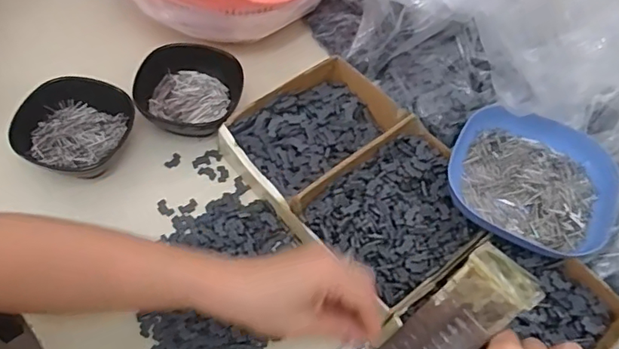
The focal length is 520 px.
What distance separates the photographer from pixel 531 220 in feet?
1.555

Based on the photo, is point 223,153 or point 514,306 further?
point 223,153

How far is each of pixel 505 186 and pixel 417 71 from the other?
0.516 feet

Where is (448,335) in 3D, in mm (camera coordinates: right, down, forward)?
(105, 121, 398)

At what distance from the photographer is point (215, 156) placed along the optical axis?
533 millimetres

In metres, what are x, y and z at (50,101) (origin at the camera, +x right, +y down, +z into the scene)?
(-0.261, -0.074, 0.504)

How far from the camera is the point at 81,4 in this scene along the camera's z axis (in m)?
0.647

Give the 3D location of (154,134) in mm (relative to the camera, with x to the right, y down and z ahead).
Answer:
(-161, -41, 530)

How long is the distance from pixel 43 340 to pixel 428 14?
1.508ft

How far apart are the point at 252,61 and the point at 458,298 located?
356 mm

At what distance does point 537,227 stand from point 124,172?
1.281 ft

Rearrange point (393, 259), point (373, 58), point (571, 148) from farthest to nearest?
point (373, 58) > point (571, 148) > point (393, 259)

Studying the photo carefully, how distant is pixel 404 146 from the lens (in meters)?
0.515

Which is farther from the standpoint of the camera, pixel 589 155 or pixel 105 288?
pixel 589 155

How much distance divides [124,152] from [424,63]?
13.04 inches

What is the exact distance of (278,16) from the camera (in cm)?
54.4

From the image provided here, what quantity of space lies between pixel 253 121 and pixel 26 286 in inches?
10.46

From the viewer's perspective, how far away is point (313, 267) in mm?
353

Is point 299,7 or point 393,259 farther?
point 299,7

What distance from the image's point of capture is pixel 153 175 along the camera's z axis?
51.1cm

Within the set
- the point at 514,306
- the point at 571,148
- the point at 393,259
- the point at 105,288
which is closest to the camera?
the point at 105,288

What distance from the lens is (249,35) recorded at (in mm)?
556

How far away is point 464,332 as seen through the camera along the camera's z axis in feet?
1.300
